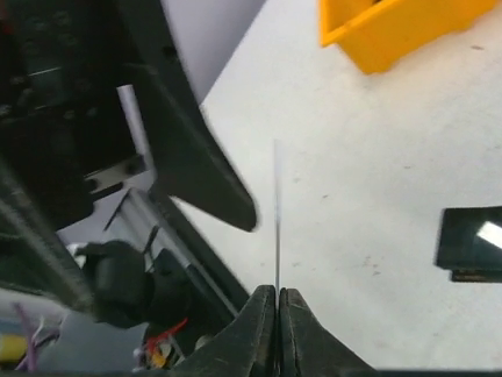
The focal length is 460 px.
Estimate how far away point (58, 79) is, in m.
0.185
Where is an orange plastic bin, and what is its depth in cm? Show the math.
Position in the image: (382, 7)
Edges: (320, 16), (478, 16)
Size in pixels = 478 - 320 = 158 px
Physical size ~ 15.6 cm
Distance from the camera = focal length * physical size / size in pixels = 460 * 15.6 / 158 = 45.4 cm
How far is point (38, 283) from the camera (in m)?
0.162
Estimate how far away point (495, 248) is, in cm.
36.6
